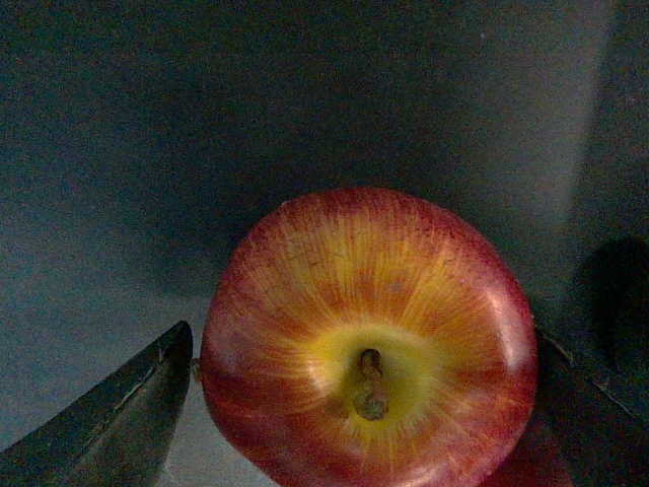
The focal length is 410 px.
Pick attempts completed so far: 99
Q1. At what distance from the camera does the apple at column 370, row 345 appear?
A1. 0.081 m

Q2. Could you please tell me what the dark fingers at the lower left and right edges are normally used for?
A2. Gripping and holding objects.

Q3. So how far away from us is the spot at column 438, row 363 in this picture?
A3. 0.082 m

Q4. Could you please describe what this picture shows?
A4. A shiny red and yellow apple with a short brown stem sits between two dark gripper fingers, against a dim, greyish background.

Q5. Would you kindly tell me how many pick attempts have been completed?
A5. 99 pick attempts.

